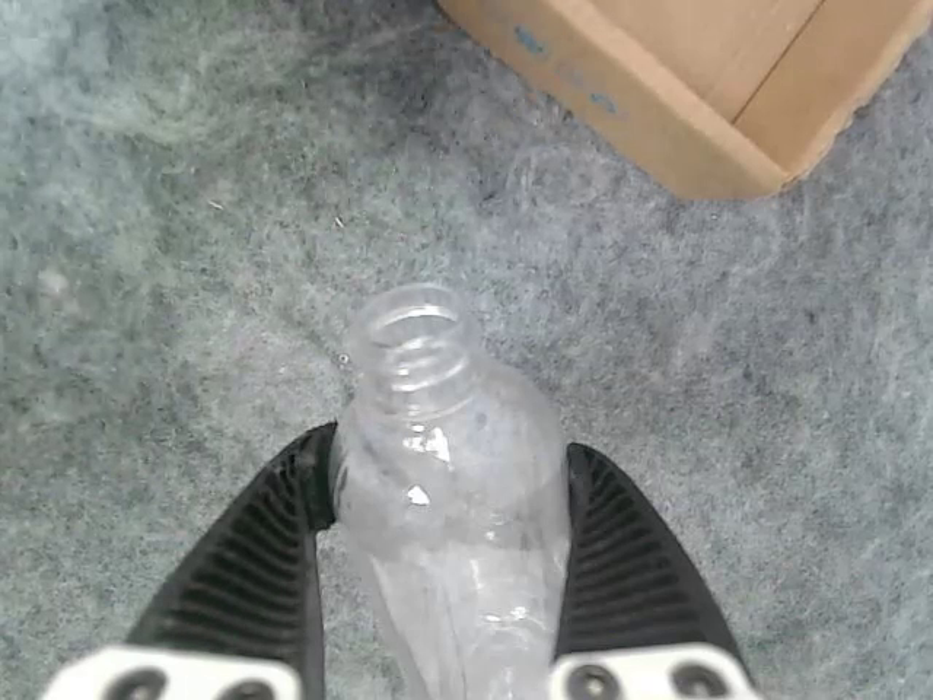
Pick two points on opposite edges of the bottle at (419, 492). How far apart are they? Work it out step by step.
Physical size ~ 4.4 cm
Endpoints: (334, 492), (566, 492)
Size in the image = 566 - 334 = 232 px
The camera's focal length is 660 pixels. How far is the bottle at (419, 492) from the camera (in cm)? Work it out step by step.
Depth = focal length * physical size / size in the image = 660 * 4.4 / 232 = 12.5 cm
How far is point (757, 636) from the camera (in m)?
0.216
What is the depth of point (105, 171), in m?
0.174
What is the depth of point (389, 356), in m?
0.127
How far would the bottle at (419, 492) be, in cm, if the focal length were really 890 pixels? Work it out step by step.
Depth = focal length * physical size / size in the image = 890 * 4.4 / 232 = 16.9 cm
